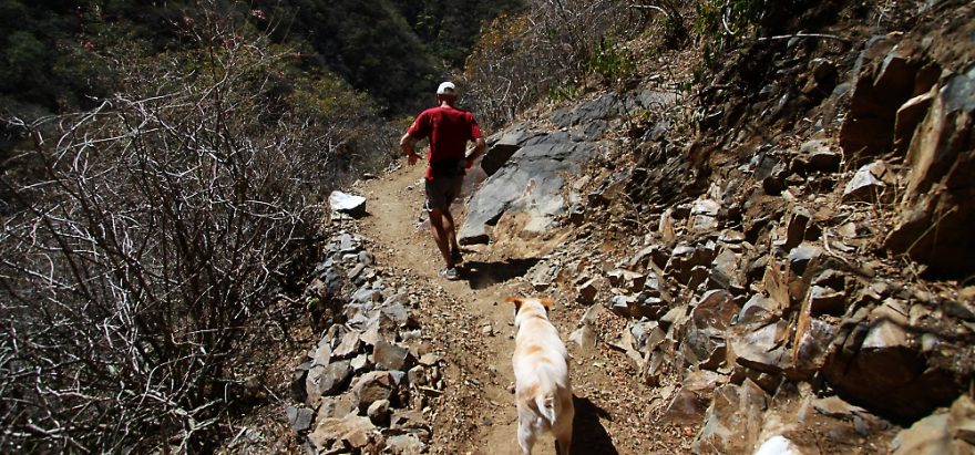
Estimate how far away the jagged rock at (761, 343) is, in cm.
282.2
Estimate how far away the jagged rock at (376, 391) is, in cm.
368.0
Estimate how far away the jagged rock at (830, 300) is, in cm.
251.8
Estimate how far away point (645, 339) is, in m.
3.803
